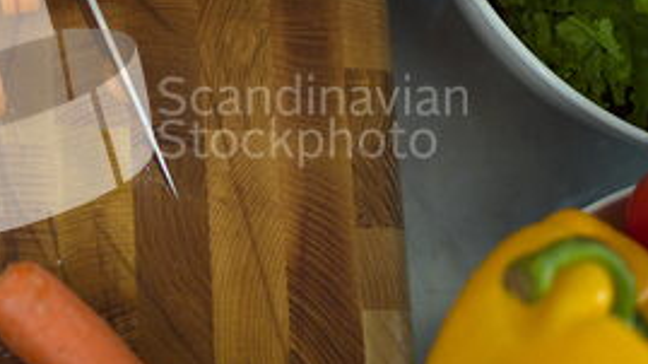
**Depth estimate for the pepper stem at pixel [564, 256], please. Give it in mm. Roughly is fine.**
446

